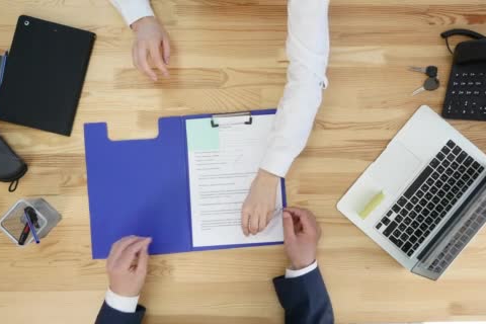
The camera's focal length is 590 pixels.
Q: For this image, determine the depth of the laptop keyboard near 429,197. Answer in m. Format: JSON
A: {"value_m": 1.32}
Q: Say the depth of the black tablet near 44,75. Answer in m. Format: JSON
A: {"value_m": 1.35}
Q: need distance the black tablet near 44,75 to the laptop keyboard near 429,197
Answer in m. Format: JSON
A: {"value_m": 0.91}
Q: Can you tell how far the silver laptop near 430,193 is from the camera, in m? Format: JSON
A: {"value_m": 1.32}
